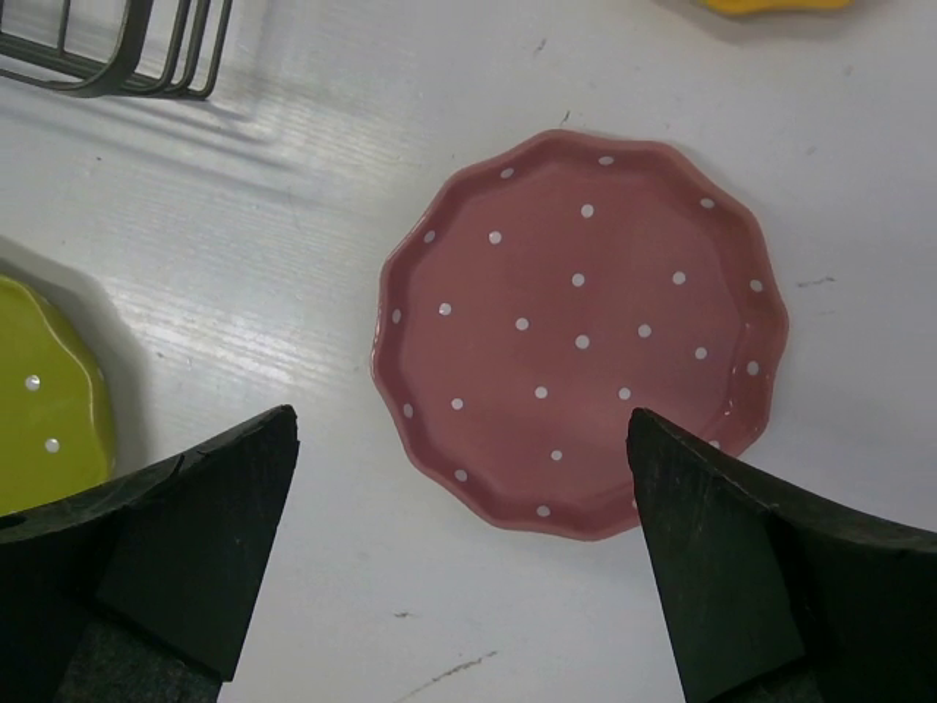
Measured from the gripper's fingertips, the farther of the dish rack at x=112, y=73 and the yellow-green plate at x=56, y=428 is the yellow-green plate.
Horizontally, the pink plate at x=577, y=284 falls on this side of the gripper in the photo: right
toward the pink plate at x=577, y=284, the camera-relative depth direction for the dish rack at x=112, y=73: farther
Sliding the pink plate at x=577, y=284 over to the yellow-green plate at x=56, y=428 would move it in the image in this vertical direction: down.
